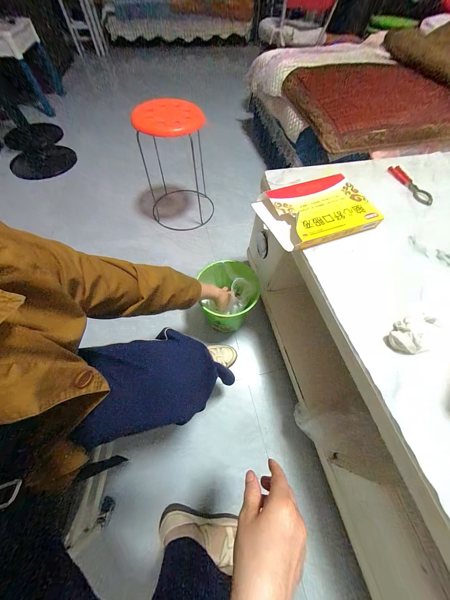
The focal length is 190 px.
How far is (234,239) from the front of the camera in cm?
102.0

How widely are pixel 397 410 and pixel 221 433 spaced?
508 mm

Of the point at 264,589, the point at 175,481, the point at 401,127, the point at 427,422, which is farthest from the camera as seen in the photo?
the point at 401,127

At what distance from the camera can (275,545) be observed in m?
0.188

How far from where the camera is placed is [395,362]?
1.117ft

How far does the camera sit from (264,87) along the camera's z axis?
3.694 ft

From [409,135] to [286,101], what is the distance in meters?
0.594

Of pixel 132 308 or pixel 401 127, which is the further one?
pixel 401 127

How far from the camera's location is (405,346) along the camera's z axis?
1.092 feet

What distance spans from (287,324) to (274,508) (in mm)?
567

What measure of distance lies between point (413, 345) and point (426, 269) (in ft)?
0.762

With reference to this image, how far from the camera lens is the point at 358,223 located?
457 millimetres

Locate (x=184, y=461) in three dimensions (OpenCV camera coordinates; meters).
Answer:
(-0.127, 0.503, 0.607)

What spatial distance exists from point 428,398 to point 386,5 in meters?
2.847

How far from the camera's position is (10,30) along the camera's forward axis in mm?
1344

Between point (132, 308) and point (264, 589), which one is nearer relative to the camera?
point (264, 589)

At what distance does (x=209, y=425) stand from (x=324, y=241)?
2.157 feet

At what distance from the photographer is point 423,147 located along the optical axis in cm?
91.7

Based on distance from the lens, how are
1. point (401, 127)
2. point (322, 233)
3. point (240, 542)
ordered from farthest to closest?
1. point (401, 127)
2. point (322, 233)
3. point (240, 542)

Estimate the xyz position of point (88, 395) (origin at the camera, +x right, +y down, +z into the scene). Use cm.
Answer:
(-16.2, 11.3, 23.0)

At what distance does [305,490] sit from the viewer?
1.868ft

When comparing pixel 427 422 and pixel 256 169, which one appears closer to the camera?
pixel 427 422

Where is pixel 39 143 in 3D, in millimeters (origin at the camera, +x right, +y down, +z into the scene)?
(-1234, -1040, 1290)
